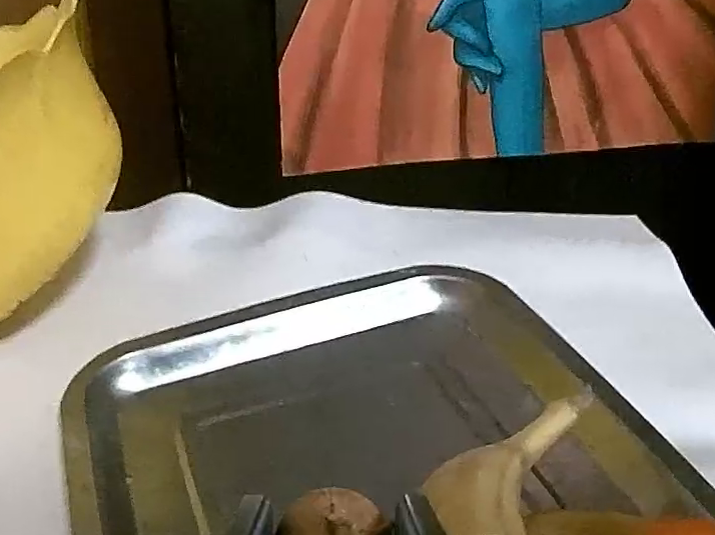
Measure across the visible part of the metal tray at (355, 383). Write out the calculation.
Actual size ≈ 21.8 cm
Edge pixels: (63, 436), (614, 389)
Apparent size = √((614 - 63)² + (436 - 389)²) = 553 px
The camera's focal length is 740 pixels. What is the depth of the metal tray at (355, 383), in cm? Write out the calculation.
Distance = focal length · actual size / apparent size = 740 · 21.8 / 553 = 29.2 cm
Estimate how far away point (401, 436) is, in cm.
28.5
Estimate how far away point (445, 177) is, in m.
0.821
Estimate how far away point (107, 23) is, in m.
0.495
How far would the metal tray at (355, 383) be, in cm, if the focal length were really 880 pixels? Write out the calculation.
Distance = focal length · actual size / apparent size = 880 · 21.8 / 553 = 34.7 cm
